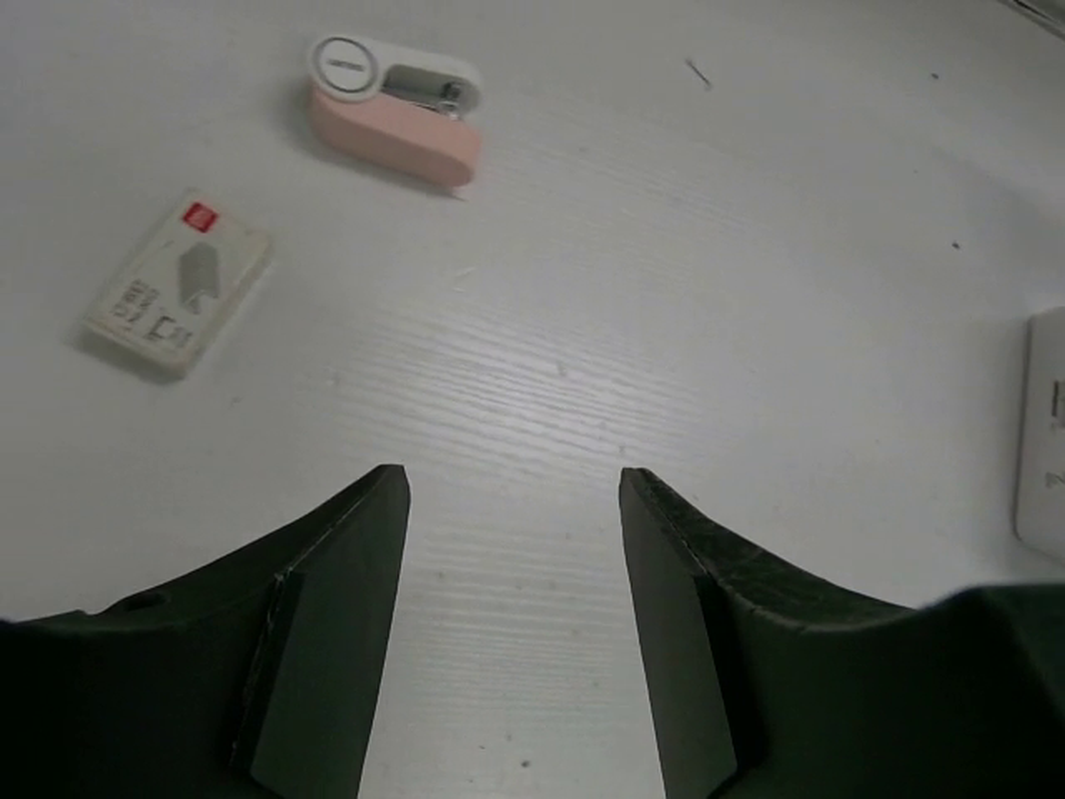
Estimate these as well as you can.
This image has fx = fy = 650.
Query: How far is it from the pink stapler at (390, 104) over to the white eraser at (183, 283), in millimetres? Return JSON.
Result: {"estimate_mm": 95}
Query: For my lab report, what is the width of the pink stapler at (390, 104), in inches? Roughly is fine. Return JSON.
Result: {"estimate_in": 2}
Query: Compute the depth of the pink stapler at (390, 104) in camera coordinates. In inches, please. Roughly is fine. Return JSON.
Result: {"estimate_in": 9}
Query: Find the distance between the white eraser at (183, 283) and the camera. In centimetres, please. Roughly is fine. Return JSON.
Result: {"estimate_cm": 20}
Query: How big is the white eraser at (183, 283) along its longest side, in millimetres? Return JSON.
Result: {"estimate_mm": 54}
